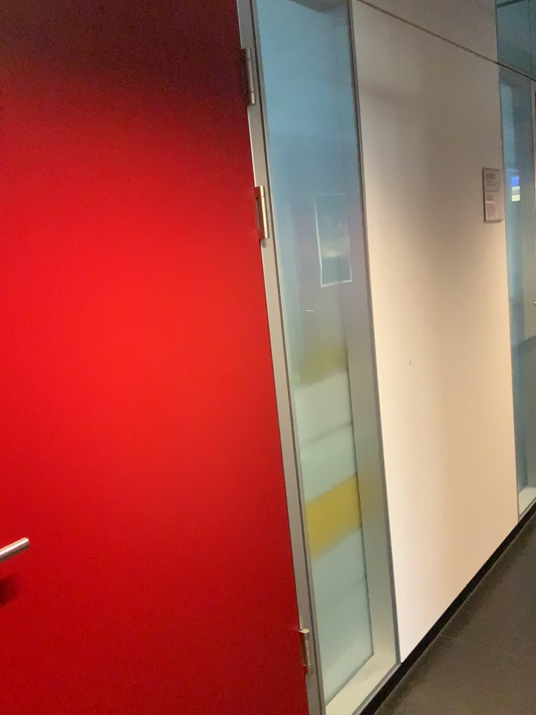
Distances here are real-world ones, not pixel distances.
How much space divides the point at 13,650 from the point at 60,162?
0.82m

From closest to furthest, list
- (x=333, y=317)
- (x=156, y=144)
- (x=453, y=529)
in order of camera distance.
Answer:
(x=156, y=144), (x=333, y=317), (x=453, y=529)

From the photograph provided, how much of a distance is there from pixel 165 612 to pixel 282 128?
1.27m

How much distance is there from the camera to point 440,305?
2.47m

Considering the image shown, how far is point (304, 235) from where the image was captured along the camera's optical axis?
80.3 inches

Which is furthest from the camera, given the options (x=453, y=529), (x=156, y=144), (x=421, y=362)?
(x=453, y=529)

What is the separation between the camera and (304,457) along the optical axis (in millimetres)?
1969

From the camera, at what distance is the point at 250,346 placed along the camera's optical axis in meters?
1.61

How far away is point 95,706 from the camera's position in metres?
1.23

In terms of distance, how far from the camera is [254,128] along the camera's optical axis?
62.5 inches

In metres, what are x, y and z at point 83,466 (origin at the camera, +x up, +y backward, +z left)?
(-0.20, -1.21, 0.33)

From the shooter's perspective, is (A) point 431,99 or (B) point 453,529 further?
(B) point 453,529

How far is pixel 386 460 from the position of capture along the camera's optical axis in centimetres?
217

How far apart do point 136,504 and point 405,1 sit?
183 cm

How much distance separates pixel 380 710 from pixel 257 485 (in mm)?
1007

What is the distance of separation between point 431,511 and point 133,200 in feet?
5.45

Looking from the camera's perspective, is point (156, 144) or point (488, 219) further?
point (488, 219)

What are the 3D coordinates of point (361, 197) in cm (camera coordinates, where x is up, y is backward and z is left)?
(48, -202, -28)

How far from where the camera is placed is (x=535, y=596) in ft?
8.80

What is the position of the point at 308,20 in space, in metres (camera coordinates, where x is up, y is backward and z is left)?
(0.95, -1.90, -0.11)

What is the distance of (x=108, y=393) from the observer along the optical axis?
49.4 inches

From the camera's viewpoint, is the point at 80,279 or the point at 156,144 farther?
the point at 156,144

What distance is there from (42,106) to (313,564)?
147 centimetres
